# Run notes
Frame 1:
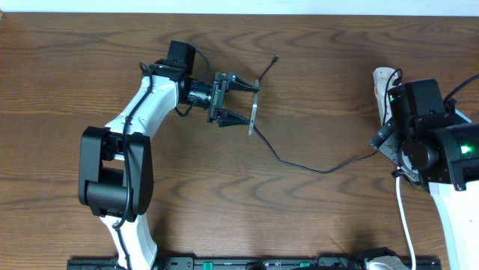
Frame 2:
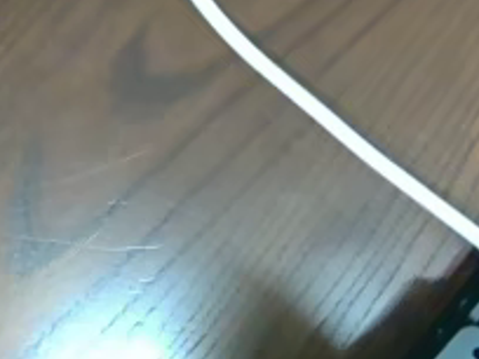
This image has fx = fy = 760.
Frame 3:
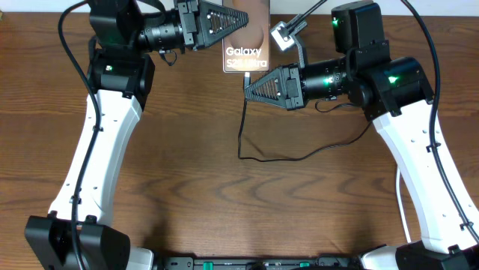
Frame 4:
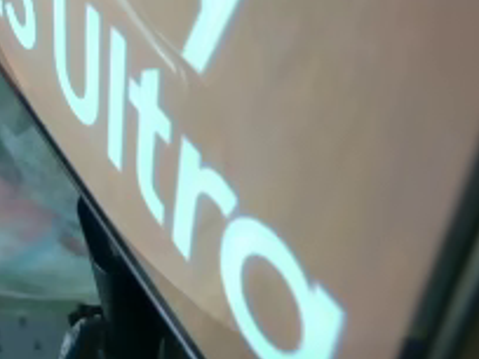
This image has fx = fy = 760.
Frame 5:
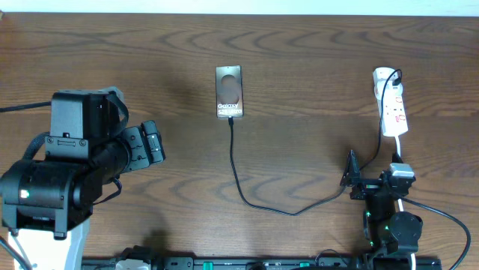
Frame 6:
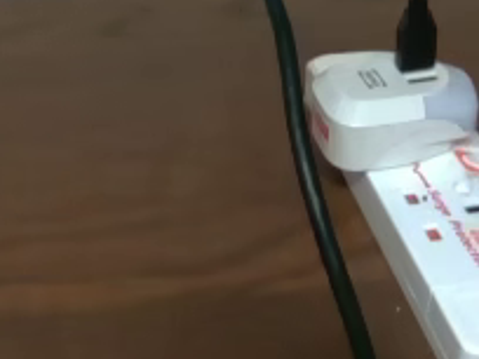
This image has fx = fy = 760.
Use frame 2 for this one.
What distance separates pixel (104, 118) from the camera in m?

Estimated at 0.362 m.

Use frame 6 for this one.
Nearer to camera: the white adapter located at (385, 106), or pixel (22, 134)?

The white adapter located at (385, 106) is in front.

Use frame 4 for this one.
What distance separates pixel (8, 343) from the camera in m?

0.432 m, roughly.

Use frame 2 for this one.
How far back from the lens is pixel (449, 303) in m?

Close to 0.409 m.

